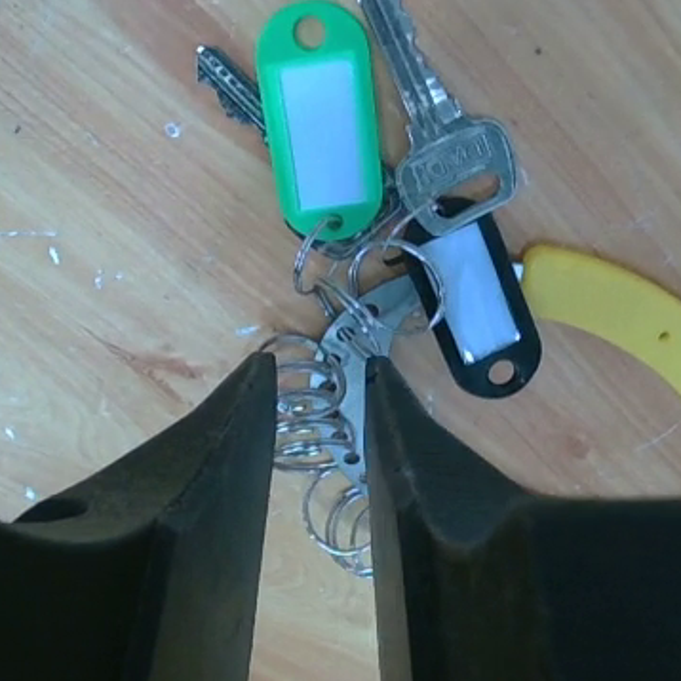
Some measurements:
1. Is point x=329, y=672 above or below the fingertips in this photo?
Below
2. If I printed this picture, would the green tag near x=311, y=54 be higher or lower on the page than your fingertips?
Higher
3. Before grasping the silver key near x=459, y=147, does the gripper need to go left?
No
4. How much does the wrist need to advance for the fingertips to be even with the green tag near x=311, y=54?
1.6 in
